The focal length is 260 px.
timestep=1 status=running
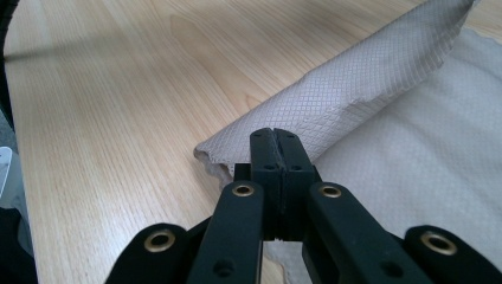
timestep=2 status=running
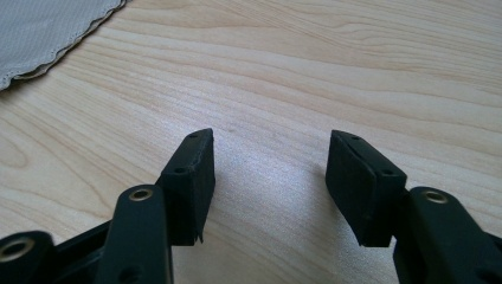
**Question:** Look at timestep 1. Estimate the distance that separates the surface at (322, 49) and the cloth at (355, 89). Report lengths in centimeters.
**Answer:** 6 centimeters.

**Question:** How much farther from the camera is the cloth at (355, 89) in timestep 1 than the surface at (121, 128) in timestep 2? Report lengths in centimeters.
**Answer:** 4 centimeters.

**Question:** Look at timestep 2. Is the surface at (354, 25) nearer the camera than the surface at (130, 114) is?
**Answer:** Nope.

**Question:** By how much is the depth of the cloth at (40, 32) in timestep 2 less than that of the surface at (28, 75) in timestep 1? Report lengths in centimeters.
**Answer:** 5 centimeters.

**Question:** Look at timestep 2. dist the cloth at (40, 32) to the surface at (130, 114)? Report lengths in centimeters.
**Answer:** 9 centimeters.

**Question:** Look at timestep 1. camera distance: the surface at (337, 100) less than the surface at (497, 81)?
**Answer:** Yep.

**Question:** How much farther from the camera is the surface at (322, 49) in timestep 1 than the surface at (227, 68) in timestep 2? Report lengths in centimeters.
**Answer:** 7 centimeters.

